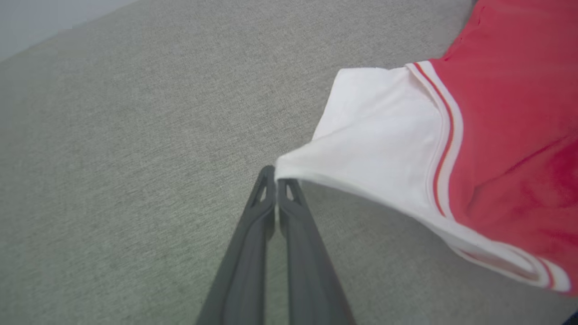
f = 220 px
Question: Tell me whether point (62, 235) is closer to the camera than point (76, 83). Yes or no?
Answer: yes

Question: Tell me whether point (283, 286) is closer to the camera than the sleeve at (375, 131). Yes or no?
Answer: yes

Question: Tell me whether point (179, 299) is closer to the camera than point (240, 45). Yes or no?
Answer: yes

